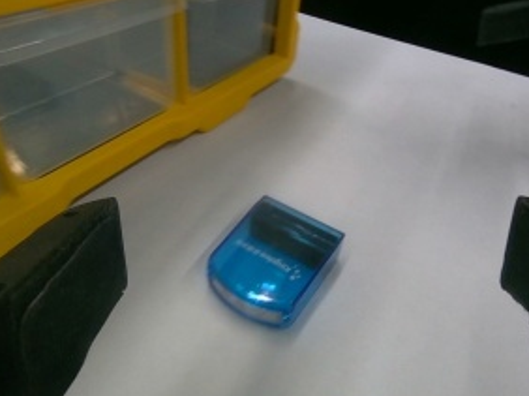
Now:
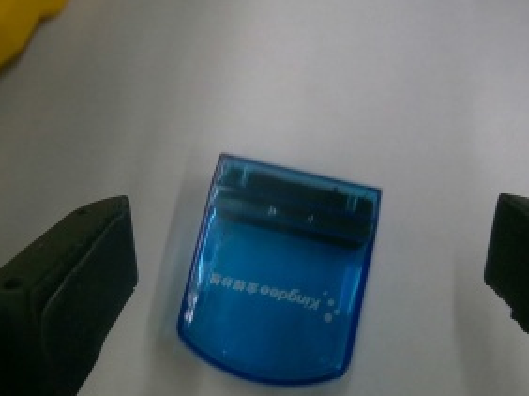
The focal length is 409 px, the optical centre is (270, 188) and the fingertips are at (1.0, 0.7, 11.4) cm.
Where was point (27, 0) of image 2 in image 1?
[198, 117]
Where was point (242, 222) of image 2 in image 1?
[263, 225]
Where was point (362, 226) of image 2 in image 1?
[327, 246]
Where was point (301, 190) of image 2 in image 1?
[299, 221]
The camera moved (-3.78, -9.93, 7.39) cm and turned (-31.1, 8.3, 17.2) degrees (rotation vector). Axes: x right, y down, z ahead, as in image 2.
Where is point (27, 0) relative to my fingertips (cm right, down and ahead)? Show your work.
Match in image 1: (198, 117)
Lens distortion: small
With the camera's turn undone = (198, 117) rotated by (31.1, -8.3, -17.2) degrees = (38, -125)
Disparity in y = -125 - 0 = -125 px
Pixels from centre = -125 - 188 = -313 px
Depth = (focal length × move down - pixels from centre × move ahead) / disparity = (409 × (-9.93) - (-313) × 7.39) / (-125) = (-4061.37 - (-2313.07)) / (-125) = -1748.3 / (-125) = 14.0 cm
Right of the camera = (x - centre x) × depth / focal length = (27 - 270) × 14.0 / 409 = -8.3 cm
Down from the camera = (y - centre y) × depth / focal length = (0 - 188) × 14.0 / 409 = -6.4 cm
From the fingertips = (right, down, depth) - fingertips = (-8.3, -6.4, 14.0) - (1.0, 0.7, 11.4) = (-9.3, -7.1, 2.6) cm
Is that point where the fingertips would close? no
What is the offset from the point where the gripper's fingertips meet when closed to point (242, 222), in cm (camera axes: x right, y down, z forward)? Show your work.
Match in image 1: (263, 225)
Lens distortion: small
With the camera's turn undone = (263, 225) rotated by (31.1, -8.3, -17.2) degrees = (175, 2)
Disparity in y = 2 - 222 = -220 px
Pixels from centre = 2 - 188 = -186 px
Depth = (focal length × move down - pixels from centre × move ahead) / disparity = (409 × (-9.93) - (-186) × 7.39) / (-220) = (-4061.37 - (-1374.54)) / (-220) = -2686.83 / (-220) = 12.2 cm
Right of the camera = (x - centre x) × depth / focal length = (242 - 270) × 12.2 / 409 = -0.8 cm
Down from the camera = (y - centre y) × depth / focal length = (222 - 188) × 12.2 / 409 = 1.0 cm
From the fingertips = (right, down, depth) - fingertips = (-0.8, 1.0, 12.2) - (1.0, 0.7, 11.4) = (-1.8, 0.3, 0.8) cm
Is that point where the fingertips would close? maybe
